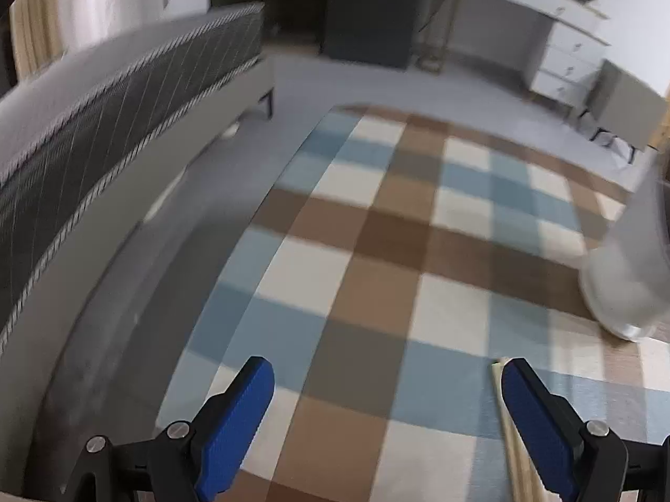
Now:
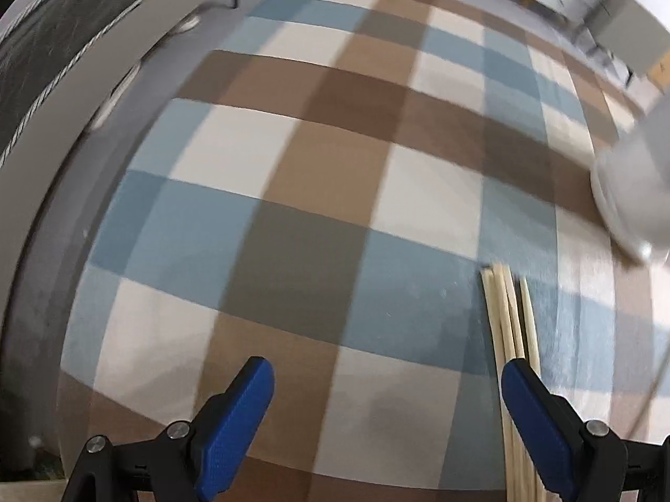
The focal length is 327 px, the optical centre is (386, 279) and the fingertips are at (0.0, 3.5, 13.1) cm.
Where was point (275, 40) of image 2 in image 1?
[325, 178]
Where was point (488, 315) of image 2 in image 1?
[498, 396]
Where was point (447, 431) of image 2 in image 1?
[468, 479]
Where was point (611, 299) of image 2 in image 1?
[600, 374]
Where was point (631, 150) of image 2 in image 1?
[606, 250]
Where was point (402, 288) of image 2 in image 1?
[433, 380]
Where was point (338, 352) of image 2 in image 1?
[387, 424]
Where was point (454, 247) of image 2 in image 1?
[470, 349]
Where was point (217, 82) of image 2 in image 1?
[283, 216]
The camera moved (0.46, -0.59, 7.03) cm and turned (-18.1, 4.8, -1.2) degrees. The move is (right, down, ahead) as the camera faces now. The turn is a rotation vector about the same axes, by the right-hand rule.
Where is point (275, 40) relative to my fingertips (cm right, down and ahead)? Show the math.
In image 1: (325, 178)
Lens distortion: too large to triangulate
Depth by eye ≈ 20.5 cm
Right of the camera ≈ -9.1 cm
Down from the camera ≈ -19.8 cm
Offset = (right, down, depth) − fingertips = (-9.1, -19.8, 20.5) − (0.0, 3.5, 13.1) = (-9.1, -23.3, 7.4) cm
Is that point where the fingertips would close? no
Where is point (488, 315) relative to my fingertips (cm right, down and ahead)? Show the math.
In image 1: (498, 396)
Lens distortion: too large to triangulate
Depth by eye ≈ 17.2 cm
Right of the camera ≈ 5.6 cm
Down from the camera ≈ 2.0 cm
Offset = (right, down, depth) − fingertips = (5.6, 2.0, 17.2) − (0.0, 3.5, 13.1) = (5.6, -1.5, 4.1) cm
Is that point where the fingertips would close? no
